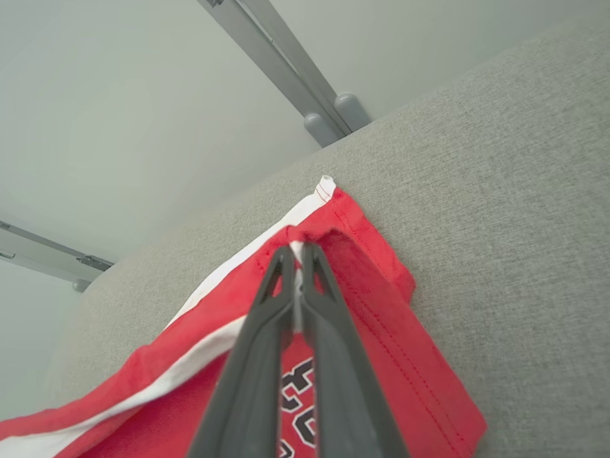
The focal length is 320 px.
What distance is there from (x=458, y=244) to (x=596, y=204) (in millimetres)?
67

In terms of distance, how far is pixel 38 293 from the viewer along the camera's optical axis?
923 millimetres

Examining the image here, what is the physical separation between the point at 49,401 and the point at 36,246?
0.80 meters

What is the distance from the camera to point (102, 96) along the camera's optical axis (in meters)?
0.57

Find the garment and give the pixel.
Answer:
[389,359]

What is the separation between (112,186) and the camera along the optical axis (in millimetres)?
783

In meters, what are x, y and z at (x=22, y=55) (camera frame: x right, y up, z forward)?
(-0.480, 0.295, 0.498)

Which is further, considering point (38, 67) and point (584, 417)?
point (38, 67)

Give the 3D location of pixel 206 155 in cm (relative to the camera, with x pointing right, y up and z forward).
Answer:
(-21.3, 16.0, 68.4)

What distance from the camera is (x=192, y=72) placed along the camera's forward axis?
0.53m

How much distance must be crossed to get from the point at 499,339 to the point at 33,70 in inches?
29.70

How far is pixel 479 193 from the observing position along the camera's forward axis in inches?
8.00

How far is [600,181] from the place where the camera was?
17.0cm

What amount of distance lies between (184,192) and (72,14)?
42.3cm

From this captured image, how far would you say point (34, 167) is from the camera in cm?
72.4

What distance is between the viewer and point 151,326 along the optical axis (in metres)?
0.33

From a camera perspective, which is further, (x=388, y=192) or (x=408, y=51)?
(x=408, y=51)
